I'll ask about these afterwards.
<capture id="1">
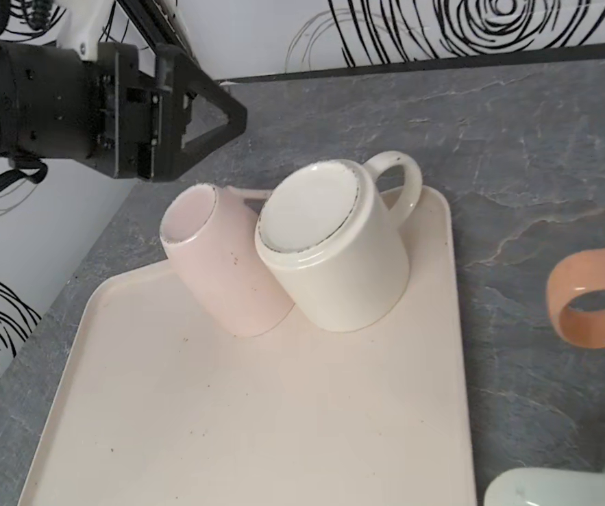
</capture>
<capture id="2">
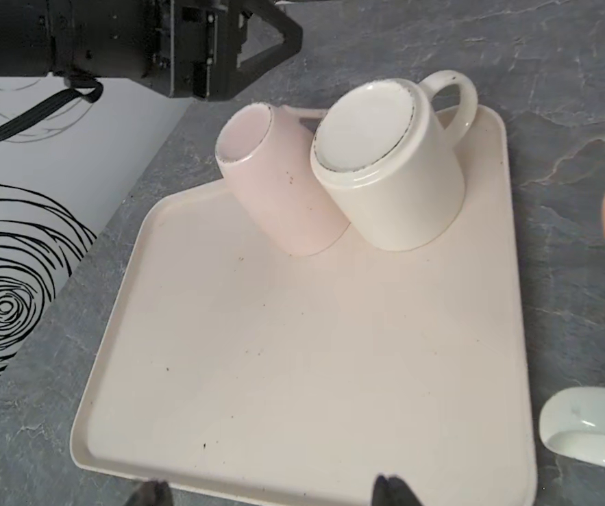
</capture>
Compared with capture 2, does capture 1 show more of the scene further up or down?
up
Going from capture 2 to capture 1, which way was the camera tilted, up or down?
up
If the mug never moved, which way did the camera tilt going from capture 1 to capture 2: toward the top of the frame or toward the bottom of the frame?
toward the bottom of the frame
